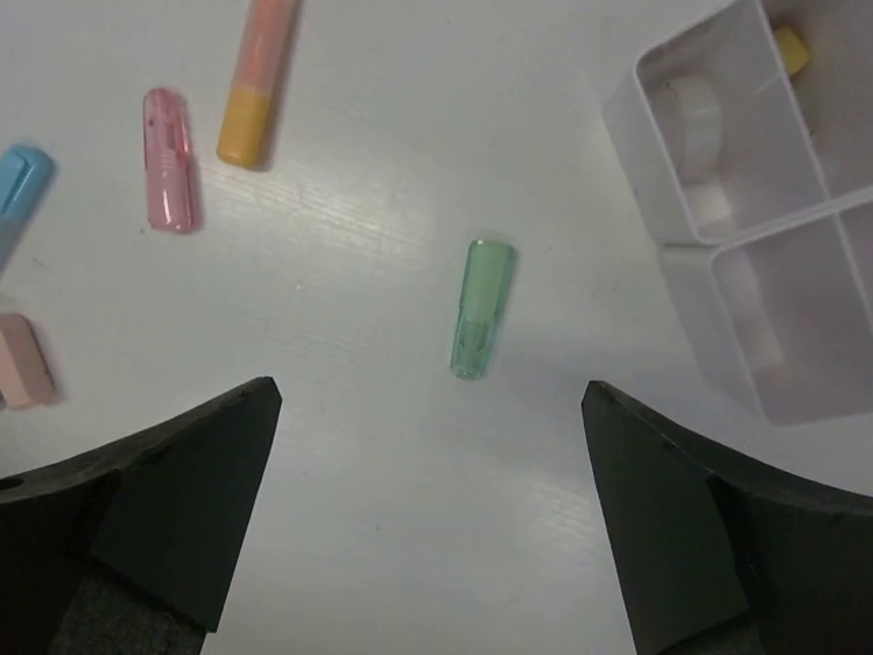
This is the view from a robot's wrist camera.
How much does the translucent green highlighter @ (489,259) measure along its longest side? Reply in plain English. I'd guess 0.084 m.
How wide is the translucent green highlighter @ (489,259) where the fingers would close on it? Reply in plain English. Best guess: 0.025 m.
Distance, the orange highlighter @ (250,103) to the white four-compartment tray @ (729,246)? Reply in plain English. Straight line: 0.267 m.
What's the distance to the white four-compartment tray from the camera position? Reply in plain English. About 0.238 m.
